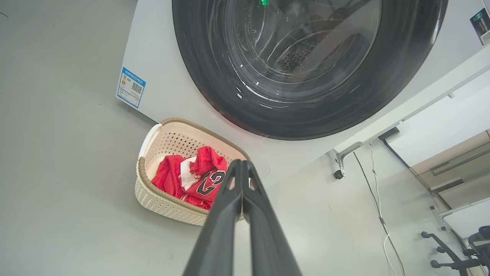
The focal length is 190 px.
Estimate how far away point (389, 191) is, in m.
1.790
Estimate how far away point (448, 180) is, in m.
3.075
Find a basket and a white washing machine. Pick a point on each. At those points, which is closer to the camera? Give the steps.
Basket: pixel (176, 137), depth ≈ 50.4 cm
White washing machine: pixel (283, 71), depth ≈ 44.9 cm
Comparison: 44.9 < 50.4
Closer: white washing machine
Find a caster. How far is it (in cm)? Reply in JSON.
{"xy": [337, 173], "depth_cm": 120.5}
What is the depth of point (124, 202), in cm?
42.2
